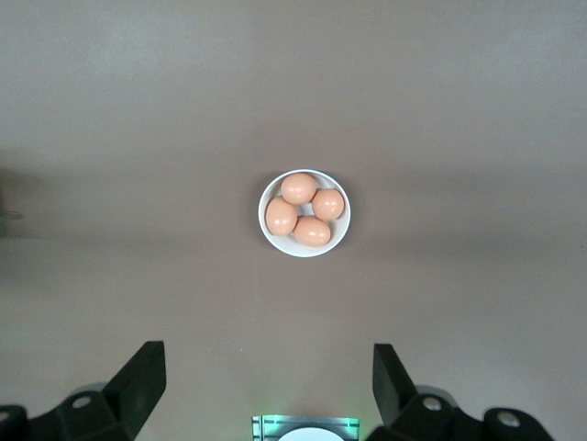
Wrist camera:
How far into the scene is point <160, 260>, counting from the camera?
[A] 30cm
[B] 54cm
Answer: [B] 54cm
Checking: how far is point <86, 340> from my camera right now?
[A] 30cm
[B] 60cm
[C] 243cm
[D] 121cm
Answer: [B] 60cm
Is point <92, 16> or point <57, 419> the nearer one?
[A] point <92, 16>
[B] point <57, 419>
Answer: [B] point <57, 419>
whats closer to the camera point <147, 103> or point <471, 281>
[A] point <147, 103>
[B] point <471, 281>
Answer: [A] point <147, 103>
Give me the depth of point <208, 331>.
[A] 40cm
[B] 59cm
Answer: [B] 59cm
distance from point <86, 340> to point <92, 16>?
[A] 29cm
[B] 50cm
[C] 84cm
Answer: [B] 50cm
